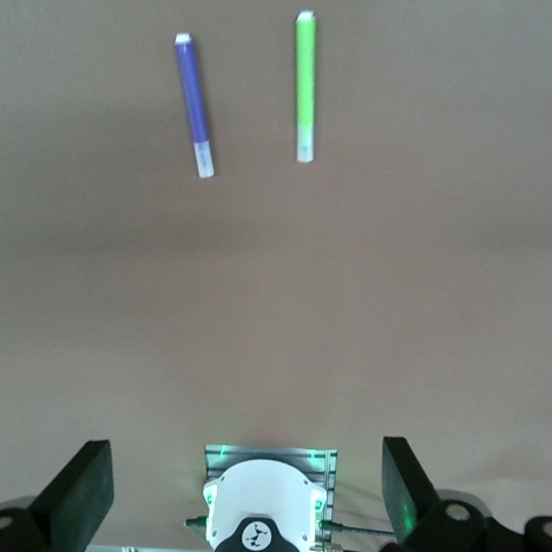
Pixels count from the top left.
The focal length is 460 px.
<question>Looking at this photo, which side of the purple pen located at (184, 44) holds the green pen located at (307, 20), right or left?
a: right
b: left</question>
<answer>a</answer>
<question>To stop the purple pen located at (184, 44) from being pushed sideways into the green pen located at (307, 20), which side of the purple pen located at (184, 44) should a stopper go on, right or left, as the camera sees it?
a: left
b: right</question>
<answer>b</answer>
